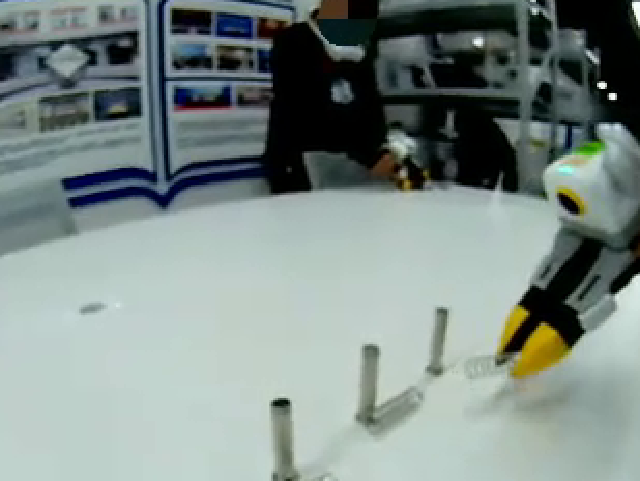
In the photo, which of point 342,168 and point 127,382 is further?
point 342,168

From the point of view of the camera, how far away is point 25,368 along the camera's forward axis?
0.36 m

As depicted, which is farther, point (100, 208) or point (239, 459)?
point (100, 208)

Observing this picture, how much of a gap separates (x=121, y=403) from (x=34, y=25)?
219.0 centimetres

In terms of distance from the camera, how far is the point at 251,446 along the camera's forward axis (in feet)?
0.87

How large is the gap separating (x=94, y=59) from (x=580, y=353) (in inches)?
91.69

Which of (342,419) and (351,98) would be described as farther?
(351,98)

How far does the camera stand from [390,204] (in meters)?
1.25

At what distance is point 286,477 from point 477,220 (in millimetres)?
926

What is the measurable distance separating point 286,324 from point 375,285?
16.7 centimetres

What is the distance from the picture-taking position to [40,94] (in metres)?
1.76

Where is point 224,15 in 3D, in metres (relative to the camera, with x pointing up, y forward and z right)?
(1.393, 2.387, -0.534)

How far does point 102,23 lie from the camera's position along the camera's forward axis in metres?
1.90

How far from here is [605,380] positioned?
336 mm

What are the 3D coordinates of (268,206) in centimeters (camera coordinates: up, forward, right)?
(9.7, 121.6, -14.2)

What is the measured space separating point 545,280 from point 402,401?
5.93 inches

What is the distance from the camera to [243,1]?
2.45 meters

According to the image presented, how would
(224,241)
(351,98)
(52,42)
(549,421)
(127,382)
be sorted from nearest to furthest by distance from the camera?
1. (549,421)
2. (127,382)
3. (224,241)
4. (351,98)
5. (52,42)

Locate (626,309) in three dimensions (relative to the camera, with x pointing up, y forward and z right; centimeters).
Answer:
(-7.2, 50.4, 43.2)

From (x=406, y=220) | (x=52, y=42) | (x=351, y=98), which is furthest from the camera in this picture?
(x=52, y=42)

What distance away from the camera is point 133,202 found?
7.317 feet

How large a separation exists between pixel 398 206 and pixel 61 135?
1684 millimetres

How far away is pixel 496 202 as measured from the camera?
54.35 inches
